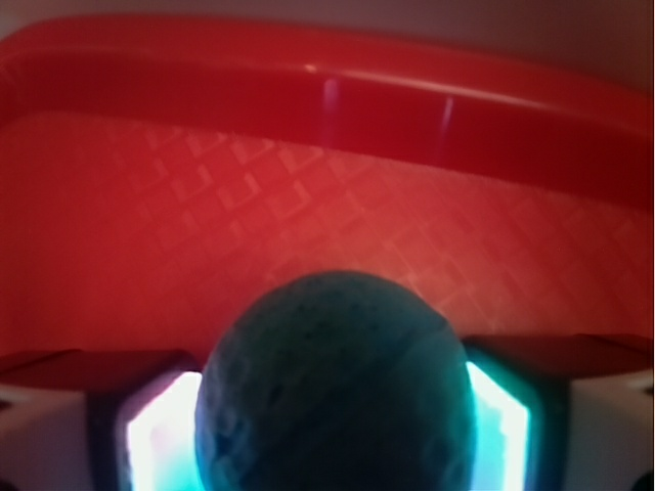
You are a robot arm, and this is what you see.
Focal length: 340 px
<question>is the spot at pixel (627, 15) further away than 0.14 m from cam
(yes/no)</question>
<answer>No.</answer>
